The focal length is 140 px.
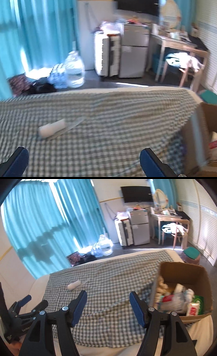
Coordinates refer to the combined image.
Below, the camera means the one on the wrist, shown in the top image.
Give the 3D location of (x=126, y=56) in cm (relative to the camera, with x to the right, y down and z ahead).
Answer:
(24.8, -43.7, 182.7)

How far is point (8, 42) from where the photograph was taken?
53.41 inches

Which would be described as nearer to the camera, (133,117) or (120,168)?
(120,168)

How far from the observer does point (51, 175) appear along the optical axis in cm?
30.5

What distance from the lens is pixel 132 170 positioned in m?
0.34

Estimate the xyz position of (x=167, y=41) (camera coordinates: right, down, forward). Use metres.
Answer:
(0.879, -0.699, 1.764)

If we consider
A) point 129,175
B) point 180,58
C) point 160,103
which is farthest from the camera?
point 180,58

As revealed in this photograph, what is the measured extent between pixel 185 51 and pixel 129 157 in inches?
78.90

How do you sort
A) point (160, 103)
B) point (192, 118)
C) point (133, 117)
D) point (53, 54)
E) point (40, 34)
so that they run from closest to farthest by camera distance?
point (192, 118) < point (133, 117) < point (160, 103) < point (40, 34) < point (53, 54)

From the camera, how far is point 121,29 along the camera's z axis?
167.2 centimetres

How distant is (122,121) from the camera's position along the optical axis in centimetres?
49.2

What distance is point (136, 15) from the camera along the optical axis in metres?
1.89

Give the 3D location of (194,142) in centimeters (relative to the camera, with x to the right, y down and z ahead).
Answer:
(28.5, 15.3, 34.6)

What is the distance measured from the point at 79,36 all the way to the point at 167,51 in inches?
52.52

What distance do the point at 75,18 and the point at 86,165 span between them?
194.2cm

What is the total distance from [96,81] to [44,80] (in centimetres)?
72.8

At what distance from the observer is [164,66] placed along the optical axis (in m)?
1.91

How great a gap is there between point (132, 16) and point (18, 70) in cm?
190.6

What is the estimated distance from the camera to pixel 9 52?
1424 millimetres

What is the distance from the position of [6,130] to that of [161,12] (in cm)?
239.7

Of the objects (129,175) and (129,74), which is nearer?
(129,175)

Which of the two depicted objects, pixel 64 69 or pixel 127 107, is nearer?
pixel 127 107

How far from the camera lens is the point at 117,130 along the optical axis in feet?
1.51
